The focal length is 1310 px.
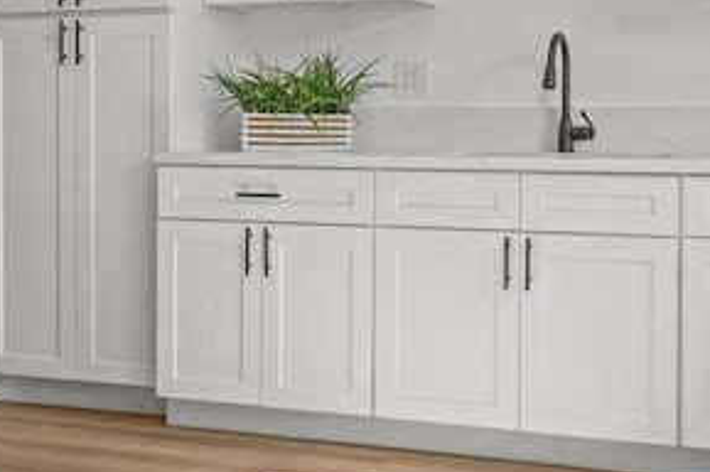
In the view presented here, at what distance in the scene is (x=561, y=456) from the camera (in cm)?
386

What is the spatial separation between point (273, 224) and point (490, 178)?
72 cm

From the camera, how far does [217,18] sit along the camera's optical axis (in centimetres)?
459

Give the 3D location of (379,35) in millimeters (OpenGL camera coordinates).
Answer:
(86, 702, -4563)

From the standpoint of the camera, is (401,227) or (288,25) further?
(288,25)

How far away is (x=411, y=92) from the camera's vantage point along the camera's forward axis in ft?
14.8

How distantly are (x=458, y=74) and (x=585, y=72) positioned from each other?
0.45 metres

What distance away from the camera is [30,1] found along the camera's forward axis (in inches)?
179

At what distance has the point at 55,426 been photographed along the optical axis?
4.39 m

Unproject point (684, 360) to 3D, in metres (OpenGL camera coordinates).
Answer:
(0.91, -0.34, -3.63)

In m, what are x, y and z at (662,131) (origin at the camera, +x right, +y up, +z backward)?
(0.99, 0.34, -4.18)

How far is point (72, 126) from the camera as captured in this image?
450 cm

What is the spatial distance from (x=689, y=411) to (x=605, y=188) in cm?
66

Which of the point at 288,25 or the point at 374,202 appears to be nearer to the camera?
the point at 374,202

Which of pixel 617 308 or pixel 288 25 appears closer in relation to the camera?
pixel 617 308

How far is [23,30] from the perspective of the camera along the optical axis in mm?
4570

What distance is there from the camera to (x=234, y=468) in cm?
383

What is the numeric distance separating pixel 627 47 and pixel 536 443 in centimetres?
131

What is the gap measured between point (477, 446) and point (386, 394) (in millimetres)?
312

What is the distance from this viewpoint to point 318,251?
4.06m

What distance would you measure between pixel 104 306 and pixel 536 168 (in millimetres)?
1612
